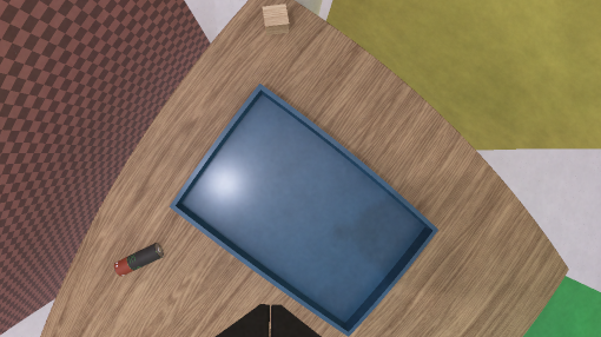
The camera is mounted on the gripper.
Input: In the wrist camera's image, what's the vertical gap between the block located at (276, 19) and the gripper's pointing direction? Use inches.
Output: Up 10 in
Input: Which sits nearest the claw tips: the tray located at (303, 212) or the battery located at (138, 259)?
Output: The tray
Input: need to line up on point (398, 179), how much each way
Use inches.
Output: Right 6 in, up 2 in
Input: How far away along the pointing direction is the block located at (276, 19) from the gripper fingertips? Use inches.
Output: 9 in
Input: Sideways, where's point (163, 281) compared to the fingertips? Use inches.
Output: Left 6 in
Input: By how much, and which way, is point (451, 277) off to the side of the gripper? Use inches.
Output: Right 10 in
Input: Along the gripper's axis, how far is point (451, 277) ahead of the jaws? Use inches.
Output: 10 in
